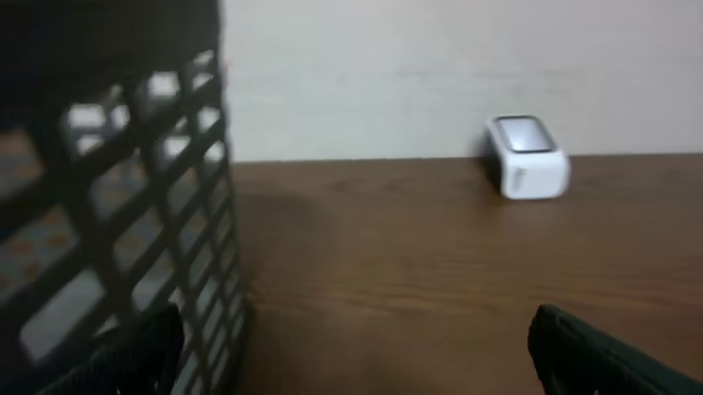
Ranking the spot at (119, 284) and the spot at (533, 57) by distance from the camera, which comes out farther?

spot at (533, 57)

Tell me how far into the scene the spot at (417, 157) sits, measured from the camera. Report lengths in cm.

62.6

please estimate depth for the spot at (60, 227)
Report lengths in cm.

10.2

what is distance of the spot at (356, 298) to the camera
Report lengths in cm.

35.2

